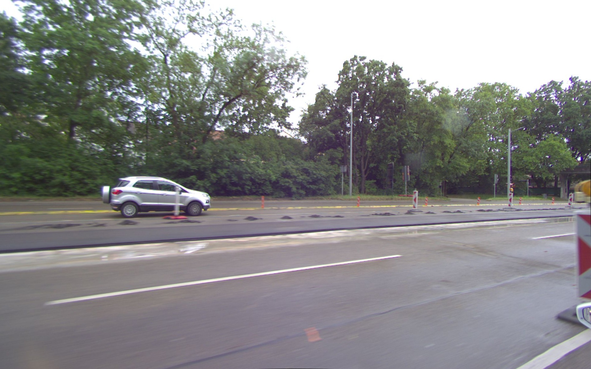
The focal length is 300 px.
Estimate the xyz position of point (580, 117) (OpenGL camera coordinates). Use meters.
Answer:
(54.69, 12.97, -58.49)

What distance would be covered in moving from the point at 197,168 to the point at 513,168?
63339mm

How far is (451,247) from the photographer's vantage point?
7336 mm

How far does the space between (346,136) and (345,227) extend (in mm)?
22302

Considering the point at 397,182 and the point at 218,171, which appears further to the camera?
the point at 397,182

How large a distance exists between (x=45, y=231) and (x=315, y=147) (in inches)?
1197

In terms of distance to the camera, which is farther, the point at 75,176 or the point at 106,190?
the point at 75,176

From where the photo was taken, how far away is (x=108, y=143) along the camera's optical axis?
25.0m

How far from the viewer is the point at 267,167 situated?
85.7 ft

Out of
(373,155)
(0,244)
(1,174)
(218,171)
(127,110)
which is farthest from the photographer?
(373,155)

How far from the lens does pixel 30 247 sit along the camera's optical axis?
6.62m

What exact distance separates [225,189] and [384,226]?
16.8 metres

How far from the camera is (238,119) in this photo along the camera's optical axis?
114ft

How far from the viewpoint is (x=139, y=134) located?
94.9ft

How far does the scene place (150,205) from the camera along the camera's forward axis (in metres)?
12.5

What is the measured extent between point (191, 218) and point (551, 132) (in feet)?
242

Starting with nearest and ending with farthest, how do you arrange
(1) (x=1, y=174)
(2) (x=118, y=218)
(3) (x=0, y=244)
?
(3) (x=0, y=244), (2) (x=118, y=218), (1) (x=1, y=174)

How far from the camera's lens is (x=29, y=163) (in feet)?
59.6

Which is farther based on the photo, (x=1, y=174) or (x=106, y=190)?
(x=1, y=174)

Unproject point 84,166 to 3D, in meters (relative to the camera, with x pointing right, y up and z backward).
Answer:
(-14.27, 1.30, -20.29)

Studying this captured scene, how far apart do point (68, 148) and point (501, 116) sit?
64.7 m

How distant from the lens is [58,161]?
18793 mm

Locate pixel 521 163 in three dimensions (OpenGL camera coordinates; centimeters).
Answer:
(4266, 424, -5782)
